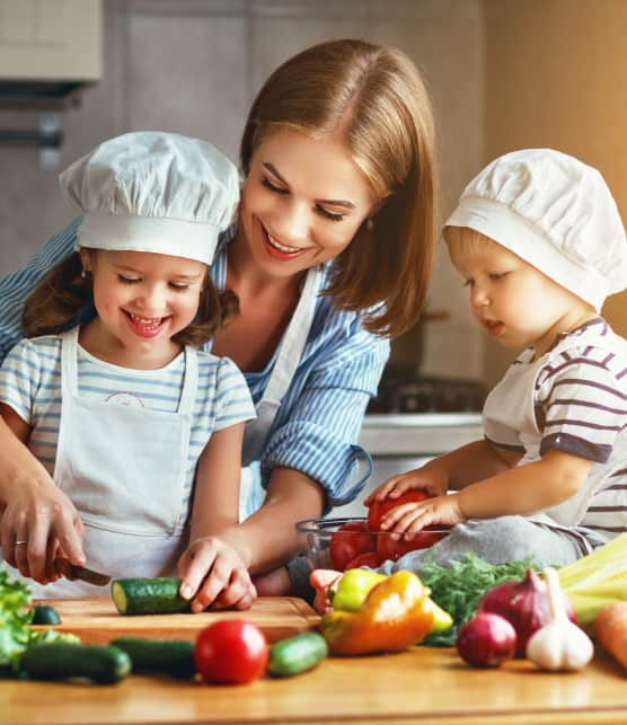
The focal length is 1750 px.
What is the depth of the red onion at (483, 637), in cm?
152.6
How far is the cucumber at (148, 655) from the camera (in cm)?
150.1
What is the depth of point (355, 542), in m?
1.800
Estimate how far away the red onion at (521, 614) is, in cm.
157.3
